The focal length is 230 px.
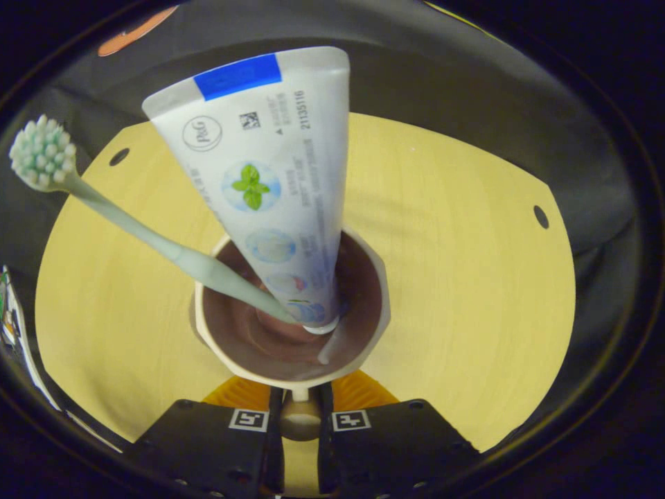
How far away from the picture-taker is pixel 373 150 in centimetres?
28.5

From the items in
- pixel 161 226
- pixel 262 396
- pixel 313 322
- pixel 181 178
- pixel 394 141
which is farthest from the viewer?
pixel 394 141

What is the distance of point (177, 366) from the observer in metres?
0.16

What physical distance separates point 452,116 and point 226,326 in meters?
0.45

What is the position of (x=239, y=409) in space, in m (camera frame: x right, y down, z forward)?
(-0.032, 0.068, 0.056)

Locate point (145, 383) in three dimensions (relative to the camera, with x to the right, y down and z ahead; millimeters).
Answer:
(-212, 181, 139)

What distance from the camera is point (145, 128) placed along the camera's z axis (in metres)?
0.28

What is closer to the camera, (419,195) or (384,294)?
(384,294)

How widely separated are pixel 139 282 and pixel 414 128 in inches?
19.57

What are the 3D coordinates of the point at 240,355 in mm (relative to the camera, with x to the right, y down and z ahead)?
(-37, 51, 77)

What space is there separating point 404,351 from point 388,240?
5.27 inches

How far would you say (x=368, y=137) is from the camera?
29.6cm

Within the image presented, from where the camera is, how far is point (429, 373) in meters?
0.19

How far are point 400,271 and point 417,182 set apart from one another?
0.468 feet

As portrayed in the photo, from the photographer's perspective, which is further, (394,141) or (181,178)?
(394,141)

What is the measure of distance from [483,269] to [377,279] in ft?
0.78

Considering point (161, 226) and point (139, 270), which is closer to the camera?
point (139, 270)

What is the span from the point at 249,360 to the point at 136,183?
13.98 inches

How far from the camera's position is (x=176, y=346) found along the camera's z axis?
167 millimetres

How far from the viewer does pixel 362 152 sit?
0.28m

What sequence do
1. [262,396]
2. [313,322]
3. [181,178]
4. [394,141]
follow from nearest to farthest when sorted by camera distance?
[262,396] → [313,322] → [181,178] → [394,141]

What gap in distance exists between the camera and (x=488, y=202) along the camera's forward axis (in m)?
0.28

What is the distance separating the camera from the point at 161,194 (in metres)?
0.23
